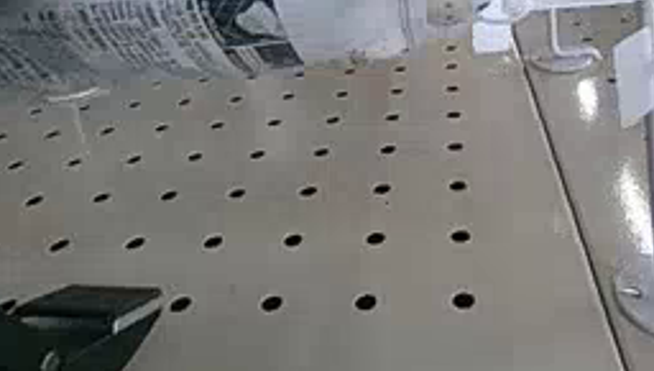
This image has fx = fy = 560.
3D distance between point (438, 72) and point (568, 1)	17.5cm
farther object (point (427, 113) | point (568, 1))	point (427, 113)
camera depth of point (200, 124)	28.6cm
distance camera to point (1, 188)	26.2cm
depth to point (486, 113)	25.1cm
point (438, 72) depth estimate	29.5cm
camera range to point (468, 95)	26.8cm
